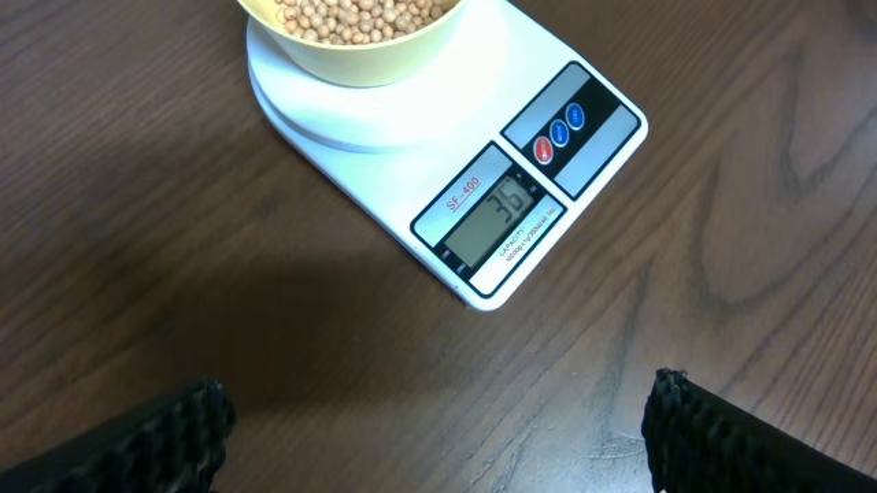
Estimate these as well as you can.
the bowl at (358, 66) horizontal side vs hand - left
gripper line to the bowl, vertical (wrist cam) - up 2 inches
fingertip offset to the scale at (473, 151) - right 1 inch, up 1 inch, forward 7 inches
